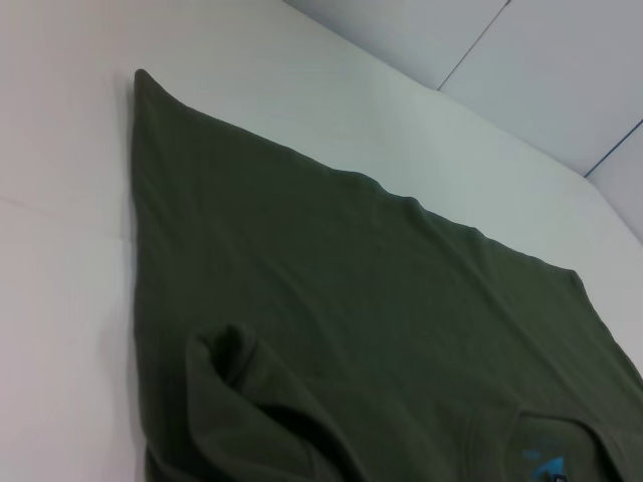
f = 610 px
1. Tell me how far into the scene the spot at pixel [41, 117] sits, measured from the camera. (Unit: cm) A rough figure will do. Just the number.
35
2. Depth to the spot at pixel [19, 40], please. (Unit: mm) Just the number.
392
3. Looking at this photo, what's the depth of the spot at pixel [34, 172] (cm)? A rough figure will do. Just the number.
32
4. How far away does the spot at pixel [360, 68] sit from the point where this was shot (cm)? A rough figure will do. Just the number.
78
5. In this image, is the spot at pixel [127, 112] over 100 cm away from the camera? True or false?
False.
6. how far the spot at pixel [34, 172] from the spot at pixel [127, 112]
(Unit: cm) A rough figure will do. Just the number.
10
